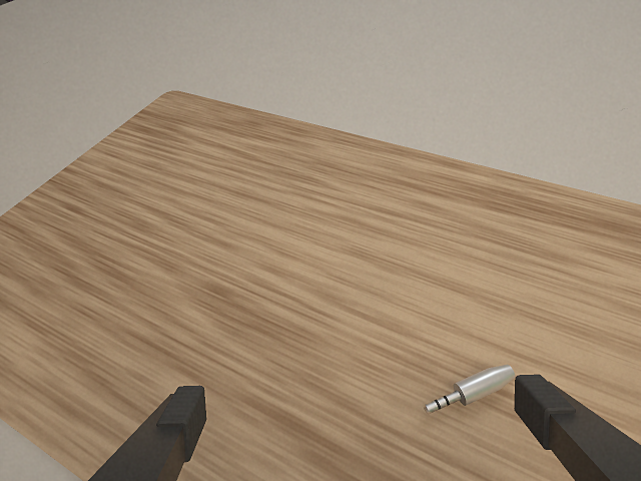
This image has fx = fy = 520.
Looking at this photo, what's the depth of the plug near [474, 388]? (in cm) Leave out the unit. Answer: 18
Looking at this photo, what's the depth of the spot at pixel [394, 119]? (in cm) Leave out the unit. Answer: 32
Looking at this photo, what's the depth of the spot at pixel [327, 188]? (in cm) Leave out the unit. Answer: 28
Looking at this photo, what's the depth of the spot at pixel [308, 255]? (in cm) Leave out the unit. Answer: 25
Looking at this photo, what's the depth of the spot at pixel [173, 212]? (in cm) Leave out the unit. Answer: 28
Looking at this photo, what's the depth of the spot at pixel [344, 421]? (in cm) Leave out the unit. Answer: 19
